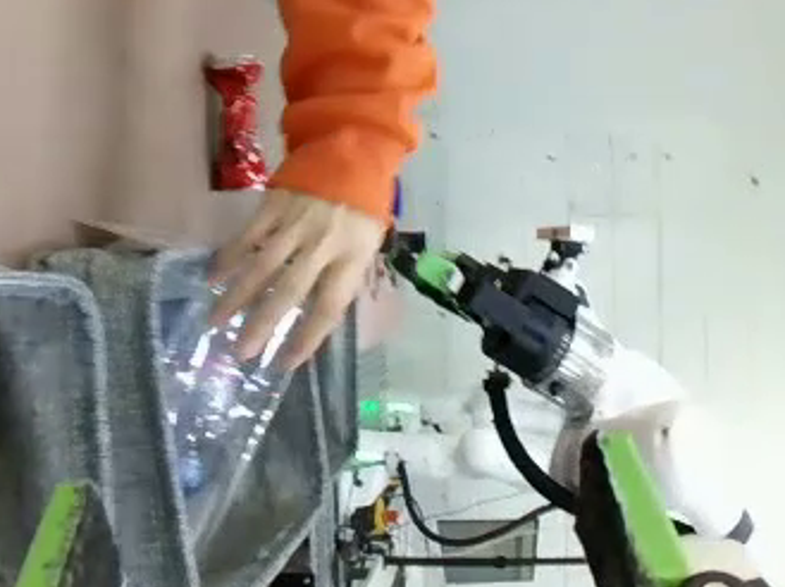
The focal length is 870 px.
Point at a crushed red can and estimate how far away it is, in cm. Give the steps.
Location: (232, 77)
Endpoints: (231, 59), (240, 190)
Size in the image = sqrt((240 - 231)^2 + (190 - 59)^2) = 131 px
True size: about 11.9 cm
Distance from the camera = focal length * true size / size in the image = 870 * 11.9 / 131 = 79.0 cm
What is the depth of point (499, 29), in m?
3.582
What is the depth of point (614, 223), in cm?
342.1
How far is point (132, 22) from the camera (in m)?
0.616
